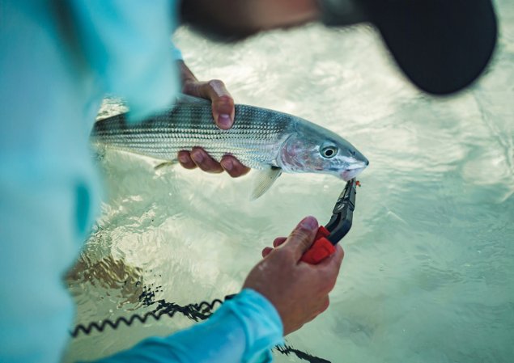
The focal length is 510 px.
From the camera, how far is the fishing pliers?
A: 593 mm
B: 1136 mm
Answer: A: 593 mm
